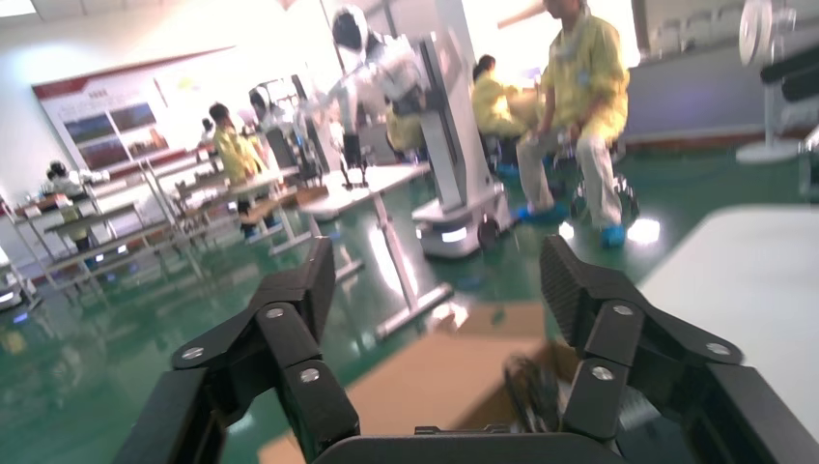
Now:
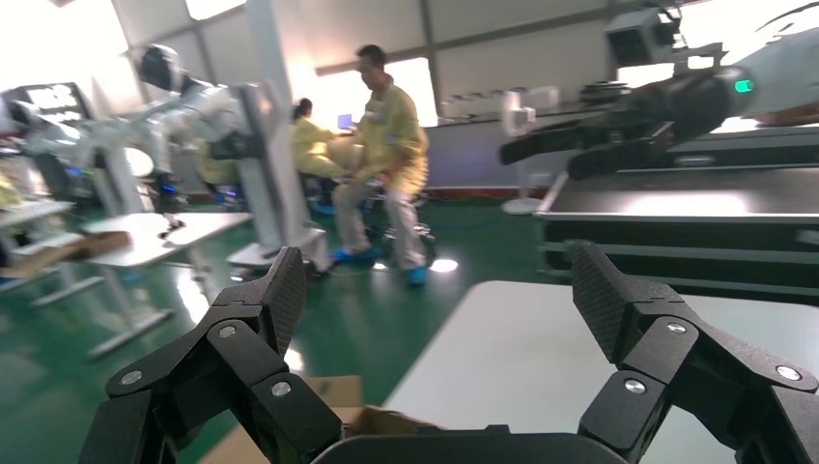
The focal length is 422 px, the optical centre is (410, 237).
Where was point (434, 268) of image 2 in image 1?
[632, 229]
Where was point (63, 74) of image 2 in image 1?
[287, 67]
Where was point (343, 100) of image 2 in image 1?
[527, 52]
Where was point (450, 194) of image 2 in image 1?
[657, 145]
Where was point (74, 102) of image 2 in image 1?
[295, 89]
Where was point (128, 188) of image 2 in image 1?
[329, 150]
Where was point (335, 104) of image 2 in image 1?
[519, 58]
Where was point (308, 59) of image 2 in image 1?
[490, 13]
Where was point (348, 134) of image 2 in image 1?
[532, 89]
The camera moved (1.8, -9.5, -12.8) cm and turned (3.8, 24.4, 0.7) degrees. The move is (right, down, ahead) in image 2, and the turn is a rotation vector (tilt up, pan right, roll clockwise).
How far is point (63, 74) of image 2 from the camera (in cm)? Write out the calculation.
Match in image 1: (287, 67)
Lens distortion: small
Corrected for the turn = (287, 67) rotated by (-3.8, -24.4, -0.7) degrees = (53, 63)
Shift in y = 63 - 74 = -11 px
Pixels from centre = 63 - 237 = -174 px
Depth = (focal length * move down - pixels from centre * move ahead) / shift = (422 * (-9.5) - (-174) * (-12.8)) / (-11) = (-4009 - 2227.2) / (-11) = -6236.2 / (-11) = 566.9 cm
